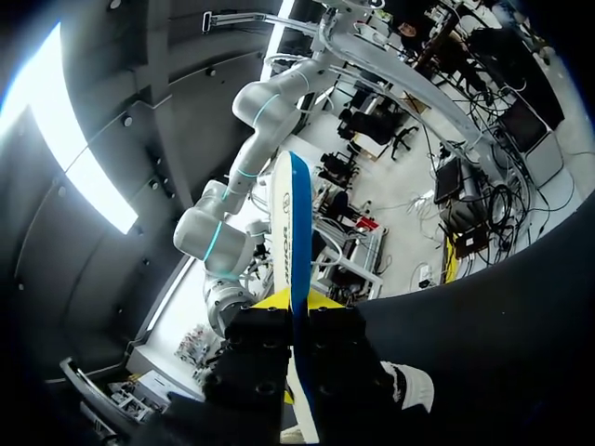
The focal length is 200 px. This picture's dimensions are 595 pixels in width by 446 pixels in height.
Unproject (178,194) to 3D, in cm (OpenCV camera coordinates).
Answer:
(-227.6, -44.8, 317.6)

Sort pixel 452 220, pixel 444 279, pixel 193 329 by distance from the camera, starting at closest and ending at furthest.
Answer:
pixel 452 220
pixel 444 279
pixel 193 329

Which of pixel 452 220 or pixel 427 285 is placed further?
pixel 427 285

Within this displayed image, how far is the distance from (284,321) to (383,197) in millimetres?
2791

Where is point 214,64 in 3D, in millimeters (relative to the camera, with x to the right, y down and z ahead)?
(-1477, -2678, 2391)

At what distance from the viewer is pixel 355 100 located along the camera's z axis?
367.5cm

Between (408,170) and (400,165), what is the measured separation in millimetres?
361

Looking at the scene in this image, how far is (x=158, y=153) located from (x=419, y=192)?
11.324 ft

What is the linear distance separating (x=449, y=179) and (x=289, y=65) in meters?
0.93

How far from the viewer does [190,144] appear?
3.13 meters

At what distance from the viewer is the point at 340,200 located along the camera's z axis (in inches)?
105.44

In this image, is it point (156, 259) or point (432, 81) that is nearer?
point (432, 81)

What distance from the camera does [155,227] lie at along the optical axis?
10.693ft

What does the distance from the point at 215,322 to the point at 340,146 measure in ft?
20.18

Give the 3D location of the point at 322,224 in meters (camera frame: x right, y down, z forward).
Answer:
(0.233, 0.060, 2.005)

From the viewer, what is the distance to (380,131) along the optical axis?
254.0 centimetres

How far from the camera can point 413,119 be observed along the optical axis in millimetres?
2682

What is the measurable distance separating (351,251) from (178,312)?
4.24m

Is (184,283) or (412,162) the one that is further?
(184,283)

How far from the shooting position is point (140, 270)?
3.19 metres

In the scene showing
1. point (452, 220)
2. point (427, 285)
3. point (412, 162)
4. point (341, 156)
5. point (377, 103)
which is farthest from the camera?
point (341, 156)

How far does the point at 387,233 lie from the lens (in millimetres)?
1960

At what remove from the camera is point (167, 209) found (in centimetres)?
340.2
